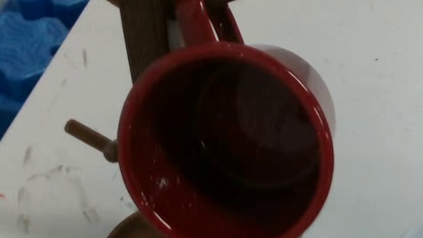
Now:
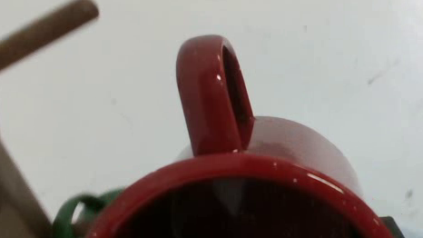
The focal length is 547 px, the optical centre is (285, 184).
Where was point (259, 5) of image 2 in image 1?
[335, 41]
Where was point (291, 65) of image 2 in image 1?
[368, 90]
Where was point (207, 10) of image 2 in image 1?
[291, 44]
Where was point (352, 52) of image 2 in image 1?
[421, 80]
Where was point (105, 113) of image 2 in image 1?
hidden
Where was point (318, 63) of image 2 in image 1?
[391, 88]
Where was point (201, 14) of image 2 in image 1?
[286, 46]
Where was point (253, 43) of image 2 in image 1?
[333, 71]
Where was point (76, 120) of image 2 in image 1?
hidden
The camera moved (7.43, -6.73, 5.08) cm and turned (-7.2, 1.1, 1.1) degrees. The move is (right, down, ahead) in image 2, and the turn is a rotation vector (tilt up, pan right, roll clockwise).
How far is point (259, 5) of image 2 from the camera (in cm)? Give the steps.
In image 1: (335, 41)
Lens distortion: small
Without the rotation = (335, 41) rotated by (7.2, -1.1, -1.1) degrees = (323, -36)
Disparity in x = 323 - 259 = 64 px
Pixels from centre = 323 - 285 = 38 px
Depth = (focal length * move right - pixels from centre * move ahead) / disparity = (547 * 7.43 - 38 * 5.08) / 64 = (4064.21 - 193.04) / 64 = 3871.17 / 64 = 60.5 cm
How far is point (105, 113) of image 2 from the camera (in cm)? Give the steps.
In image 1: hidden, so can't triangulate
Estimated depth ~ 51.2 cm
